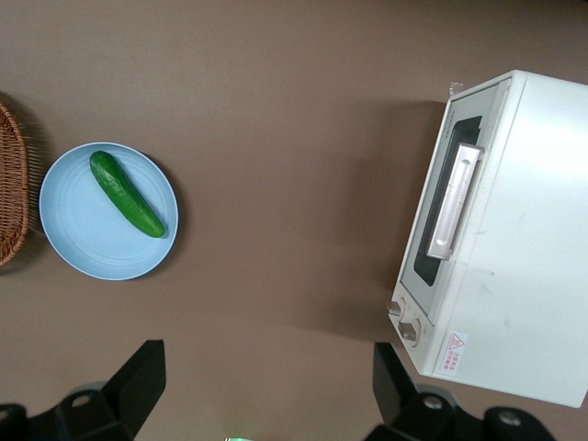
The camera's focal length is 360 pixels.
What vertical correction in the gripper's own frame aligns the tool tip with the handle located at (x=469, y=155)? The up/down offset of the handle located at (x=469, y=155) from the tool axis, in the end effector's frame, is 9.5 centimeters up.
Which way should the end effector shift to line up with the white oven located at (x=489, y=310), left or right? Easy: right.
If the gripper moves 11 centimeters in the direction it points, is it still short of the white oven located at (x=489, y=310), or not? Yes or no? Yes
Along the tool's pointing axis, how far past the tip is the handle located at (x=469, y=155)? Approximately 24.9 centimeters.
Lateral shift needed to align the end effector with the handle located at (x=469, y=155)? Estimate: 19.7 centimeters to the right.
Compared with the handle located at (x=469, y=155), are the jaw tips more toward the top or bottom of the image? The jaw tips are nearer the bottom of the image than the handle located at (x=469, y=155).
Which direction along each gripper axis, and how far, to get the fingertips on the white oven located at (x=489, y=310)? It's 22.7 centimeters to the right, 8.0 centimeters down and 24.0 centimeters forward.
